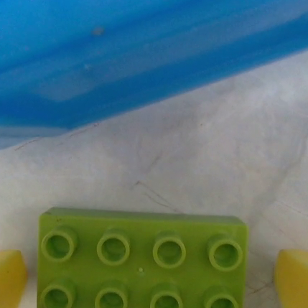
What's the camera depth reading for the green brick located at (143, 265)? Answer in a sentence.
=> Its depth is about 8.4 cm.
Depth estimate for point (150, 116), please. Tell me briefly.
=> 9.2 cm from the camera.
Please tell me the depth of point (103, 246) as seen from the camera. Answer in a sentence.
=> It's roughly 8.2 cm from the lens.
